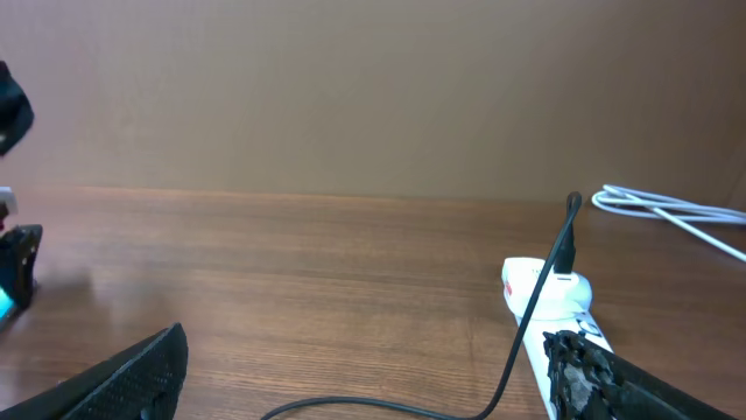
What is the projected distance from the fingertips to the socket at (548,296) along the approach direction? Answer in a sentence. Moving straight along its axis, the tool tip reaches the level of the socket at (548,296) after 19.8 cm.
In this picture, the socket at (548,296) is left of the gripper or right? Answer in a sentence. To grasp the socket at (548,296), the jaws have to slide right.
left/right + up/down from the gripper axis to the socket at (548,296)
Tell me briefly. Go 15.6 cm right and 13.6 cm down.
